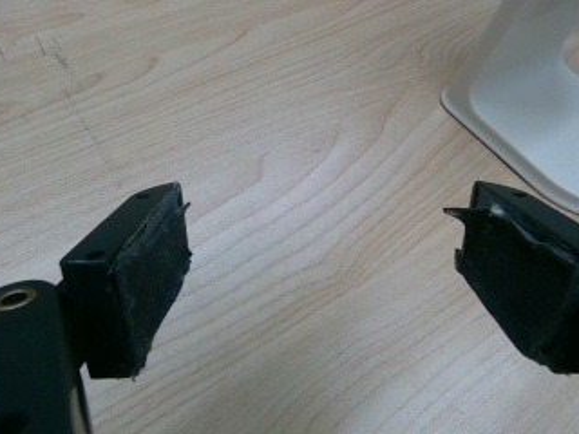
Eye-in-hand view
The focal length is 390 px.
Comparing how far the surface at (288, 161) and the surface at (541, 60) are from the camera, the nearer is the surface at (288, 161).
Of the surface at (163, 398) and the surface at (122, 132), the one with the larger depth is the surface at (122, 132).
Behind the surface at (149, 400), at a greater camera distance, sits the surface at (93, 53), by 89 millimetres.
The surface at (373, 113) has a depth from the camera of 238 millimetres.
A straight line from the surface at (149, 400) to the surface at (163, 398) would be 5 millimetres long.
